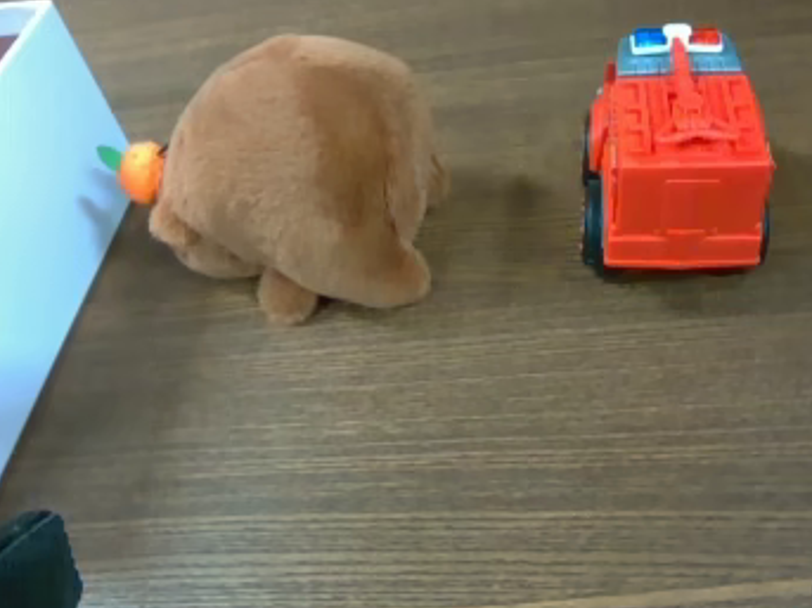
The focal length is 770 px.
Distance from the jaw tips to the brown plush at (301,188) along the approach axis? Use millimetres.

172 millimetres

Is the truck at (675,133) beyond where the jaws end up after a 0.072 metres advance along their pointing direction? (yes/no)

yes

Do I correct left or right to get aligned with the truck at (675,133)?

right

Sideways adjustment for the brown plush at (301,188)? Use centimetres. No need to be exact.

5 centimetres left

